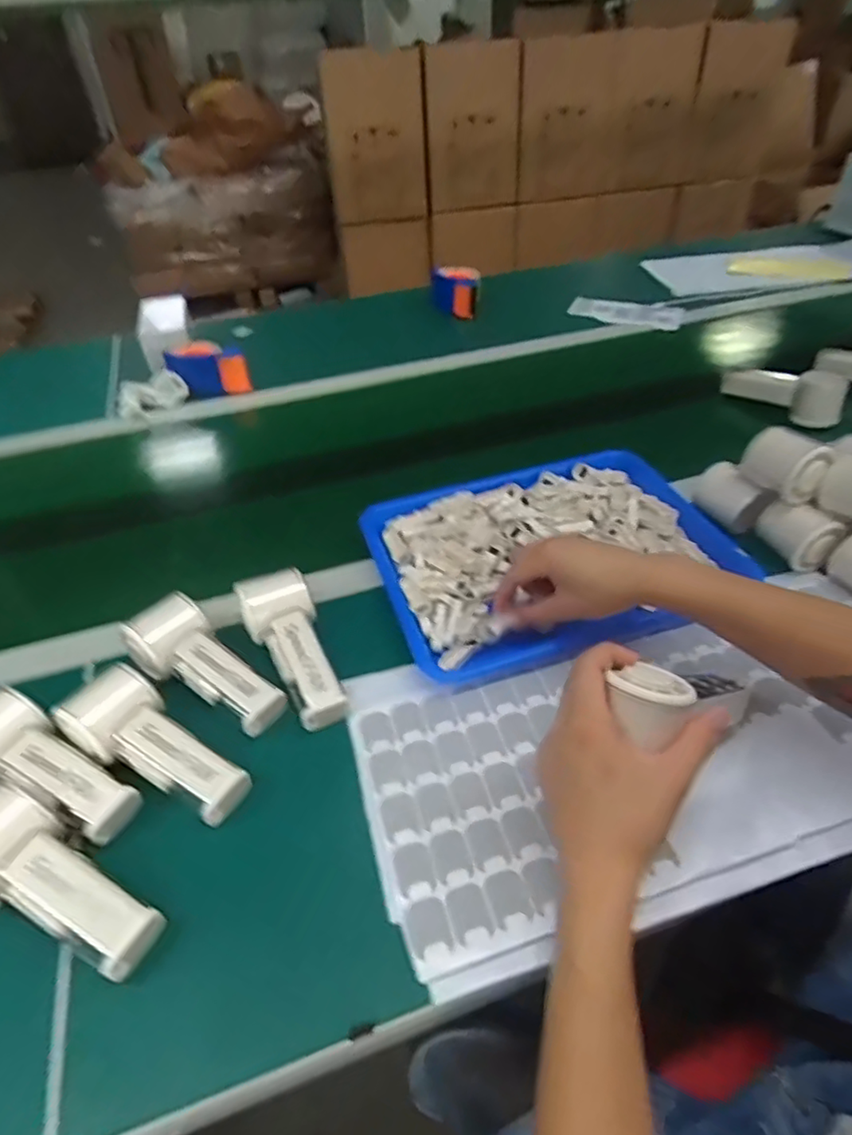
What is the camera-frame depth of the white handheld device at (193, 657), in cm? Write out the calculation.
Opposite edges: (143, 611), (263, 732)
Actual size across the line of sight: about 14.2 cm
Apparent size = sqrt((263 - 143)^2 + (732 - 611)^2) = 170 px
Focal length: about 620 px
Depth = focal length * actual size / apparent size = 620 * 14.2 / 170 = 51.8 cm
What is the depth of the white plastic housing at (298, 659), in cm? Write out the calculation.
Opposite edges: (264, 576), (318, 731)
Actual size across the line of sight: about 14.1 cm
Apparent size = sqrt((318 - 264)^2 + (731 - 576)^2) = 164 px
Depth = focal length * actual size / apparent size = 620 * 14.1 / 164 = 53.3 cm
